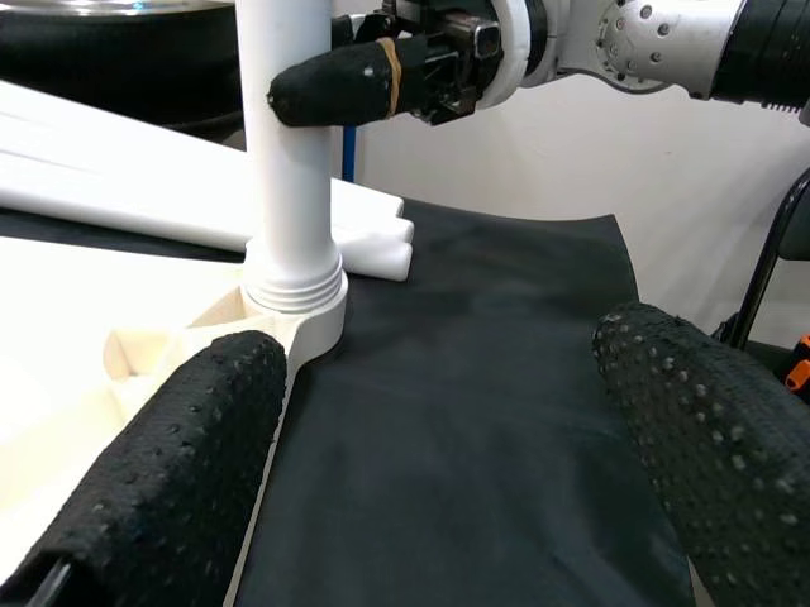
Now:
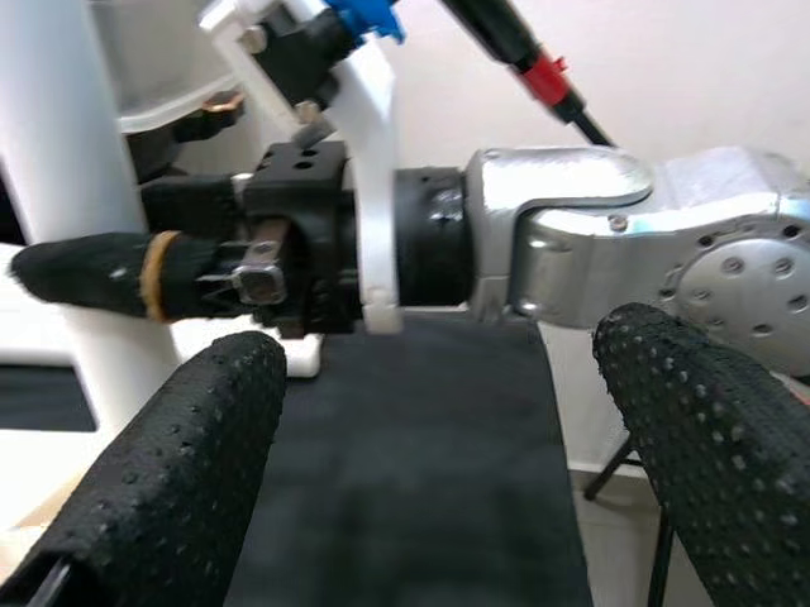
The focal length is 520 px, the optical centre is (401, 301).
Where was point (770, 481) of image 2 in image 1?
on the gripper
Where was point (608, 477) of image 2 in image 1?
hidden
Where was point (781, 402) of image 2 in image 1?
on the gripper
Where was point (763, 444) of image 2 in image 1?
on the gripper
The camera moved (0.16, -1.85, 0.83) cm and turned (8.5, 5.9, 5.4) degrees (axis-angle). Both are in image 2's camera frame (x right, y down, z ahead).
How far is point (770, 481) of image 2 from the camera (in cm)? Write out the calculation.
Match in image 1: it moves with the camera, so can't triangulate
Depth by eye ≈ 6.0 cm
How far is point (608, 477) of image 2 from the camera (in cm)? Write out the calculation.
Match in image 1: hidden, so can't triangulate
Depth by eye ≈ 94.9 cm
